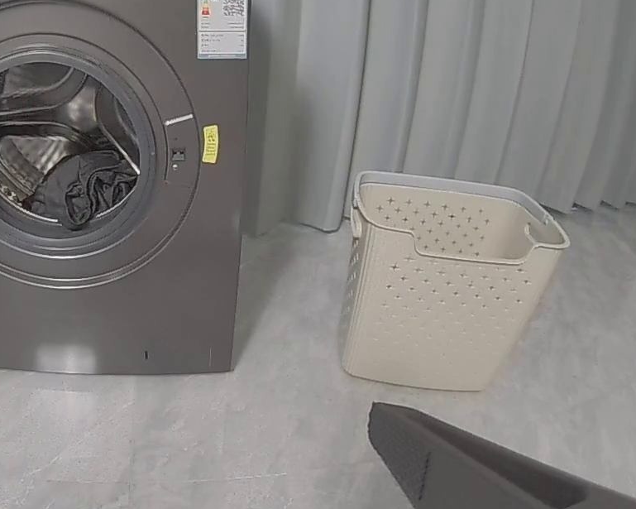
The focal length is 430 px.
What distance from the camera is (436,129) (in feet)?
4.50

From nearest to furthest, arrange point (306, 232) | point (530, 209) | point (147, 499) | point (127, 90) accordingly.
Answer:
point (127, 90)
point (147, 499)
point (530, 209)
point (306, 232)

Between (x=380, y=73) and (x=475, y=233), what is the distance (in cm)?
54.6

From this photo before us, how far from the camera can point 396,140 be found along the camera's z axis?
4.360 ft

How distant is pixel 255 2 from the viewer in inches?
38.83

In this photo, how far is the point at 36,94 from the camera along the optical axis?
67.4 centimetres

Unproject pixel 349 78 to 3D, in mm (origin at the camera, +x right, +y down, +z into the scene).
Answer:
(107, -484, 1180)

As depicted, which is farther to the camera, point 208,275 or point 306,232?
point 306,232

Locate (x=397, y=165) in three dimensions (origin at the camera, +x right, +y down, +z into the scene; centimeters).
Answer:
(25.4, -27.1, 137.5)

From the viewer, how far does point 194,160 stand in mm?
589

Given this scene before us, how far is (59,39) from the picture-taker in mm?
442

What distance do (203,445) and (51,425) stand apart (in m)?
0.27

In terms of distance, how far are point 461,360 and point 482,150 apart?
2.814ft

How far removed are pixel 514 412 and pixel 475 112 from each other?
3.039ft

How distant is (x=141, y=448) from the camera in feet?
2.20

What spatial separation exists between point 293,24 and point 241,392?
920mm

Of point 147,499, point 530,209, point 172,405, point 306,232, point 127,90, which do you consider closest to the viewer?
point 127,90

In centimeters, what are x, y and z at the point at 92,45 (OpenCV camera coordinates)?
(-28.0, -27.5, 46.2)

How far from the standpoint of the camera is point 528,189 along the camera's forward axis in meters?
1.64

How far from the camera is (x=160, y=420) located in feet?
2.39

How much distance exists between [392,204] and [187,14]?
1.995 ft

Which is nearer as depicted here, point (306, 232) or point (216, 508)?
point (216, 508)
